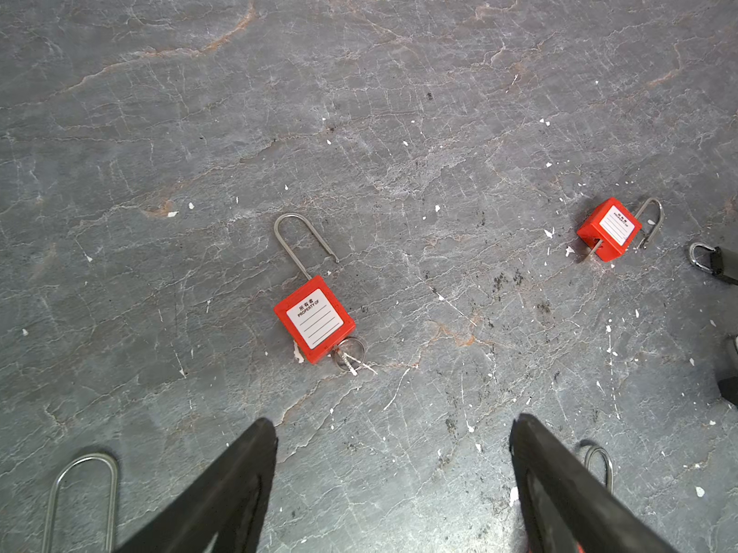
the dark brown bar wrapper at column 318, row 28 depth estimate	Not in this picture.
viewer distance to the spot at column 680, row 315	10.8 inches.
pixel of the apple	Apple not visible.
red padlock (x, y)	column 314, row 318
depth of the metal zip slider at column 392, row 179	Metal zip slider not visible.
